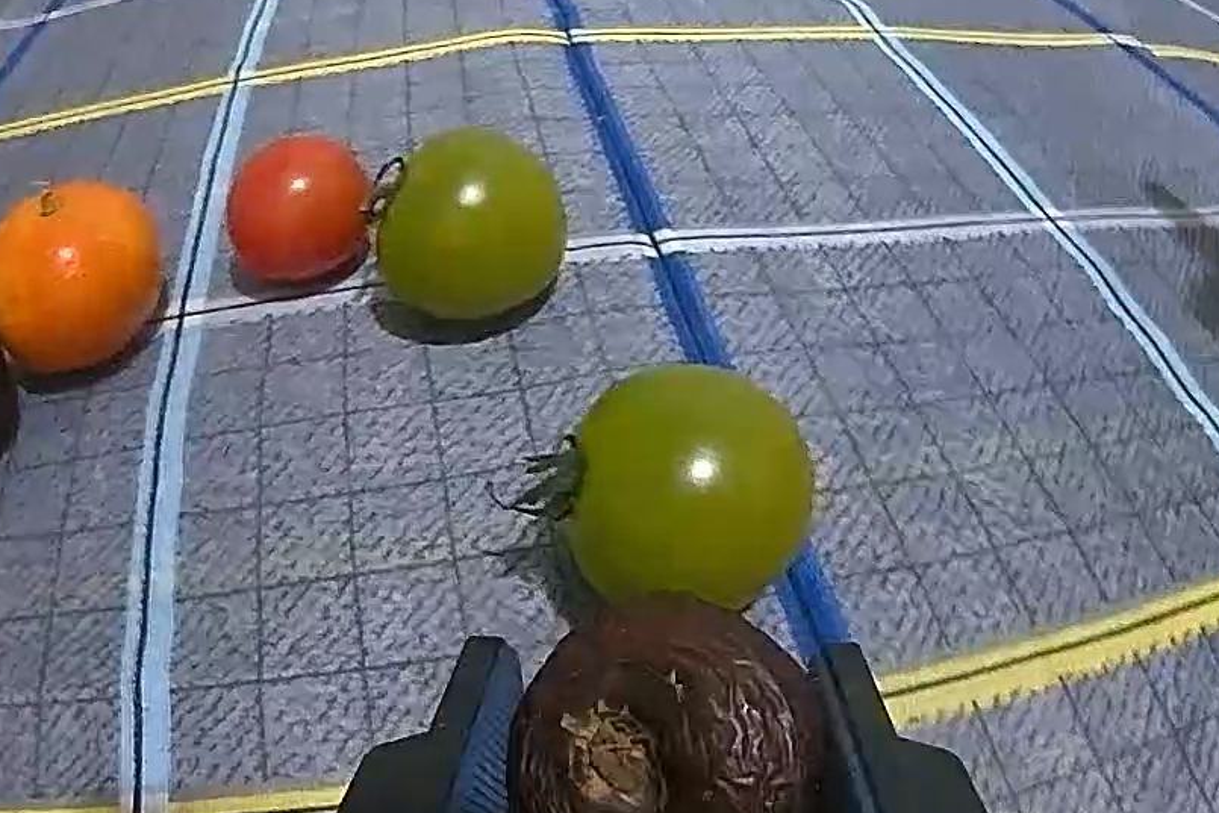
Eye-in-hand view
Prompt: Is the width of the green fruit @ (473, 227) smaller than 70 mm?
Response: Yes

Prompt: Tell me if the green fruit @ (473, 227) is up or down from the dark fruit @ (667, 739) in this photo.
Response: up

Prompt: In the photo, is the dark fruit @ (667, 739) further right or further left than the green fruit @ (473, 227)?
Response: right

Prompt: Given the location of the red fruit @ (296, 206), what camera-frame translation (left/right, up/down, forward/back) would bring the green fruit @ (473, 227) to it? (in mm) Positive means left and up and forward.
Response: 39, 8, 10

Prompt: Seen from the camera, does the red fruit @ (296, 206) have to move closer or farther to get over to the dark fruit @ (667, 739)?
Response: closer

